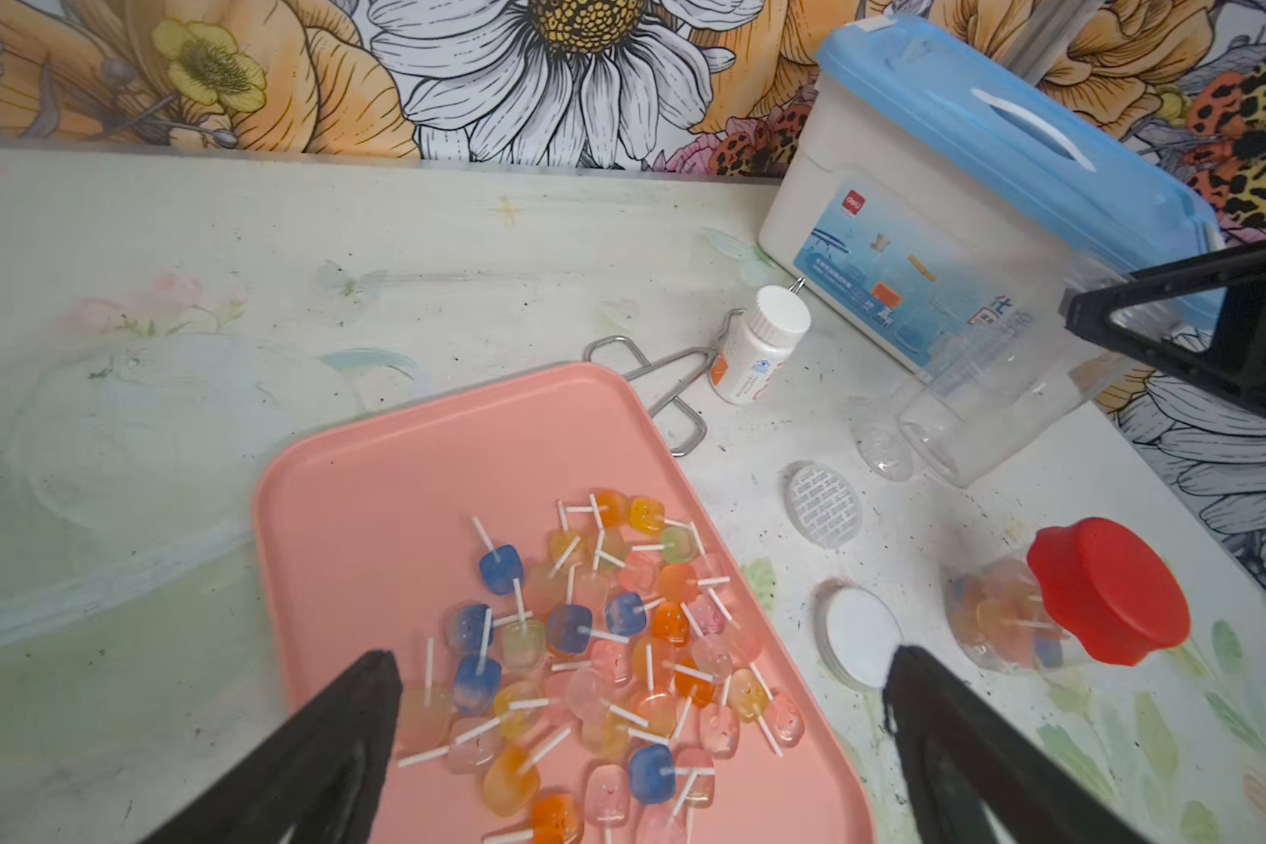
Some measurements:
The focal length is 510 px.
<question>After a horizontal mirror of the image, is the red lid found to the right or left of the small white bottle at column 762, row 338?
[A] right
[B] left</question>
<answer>[B] left</answer>
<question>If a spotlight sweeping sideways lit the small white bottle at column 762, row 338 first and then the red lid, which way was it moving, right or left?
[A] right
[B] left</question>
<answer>[A] right</answer>
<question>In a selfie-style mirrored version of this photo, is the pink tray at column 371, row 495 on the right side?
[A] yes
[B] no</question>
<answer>[A] yes</answer>
